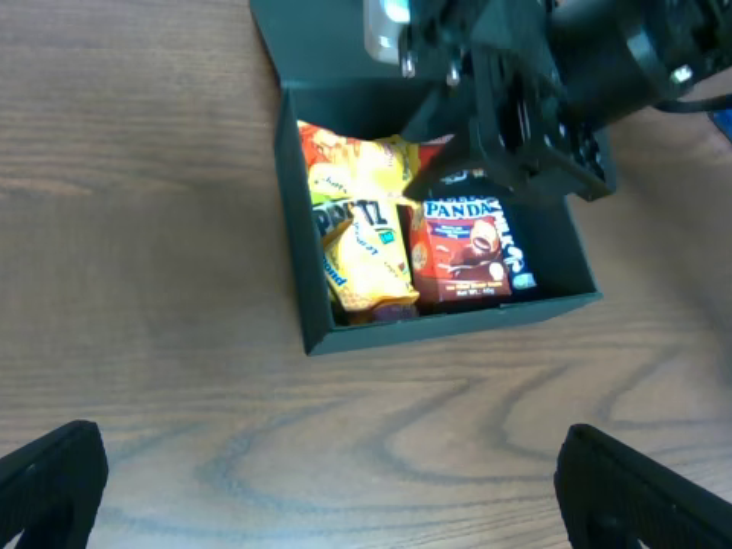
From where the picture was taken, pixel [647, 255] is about 482 mm away.
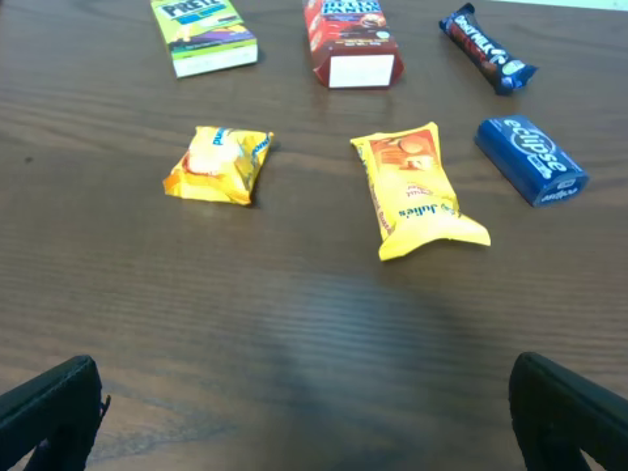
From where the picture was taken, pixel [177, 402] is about 205 mm away.
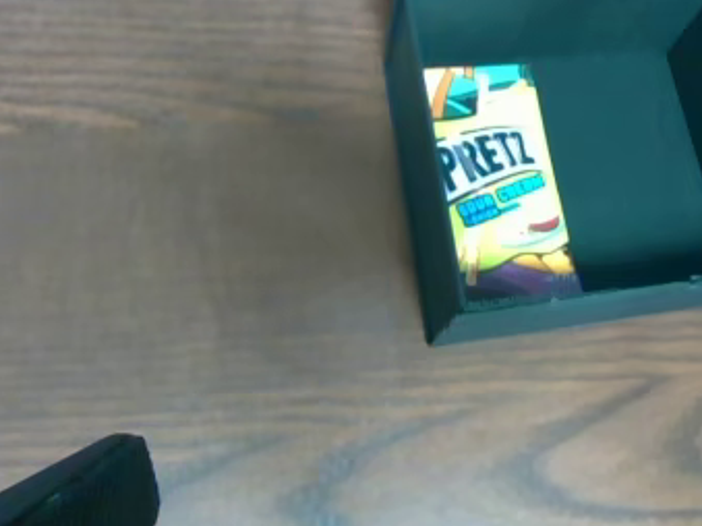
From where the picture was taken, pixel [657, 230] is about 393 mm away.
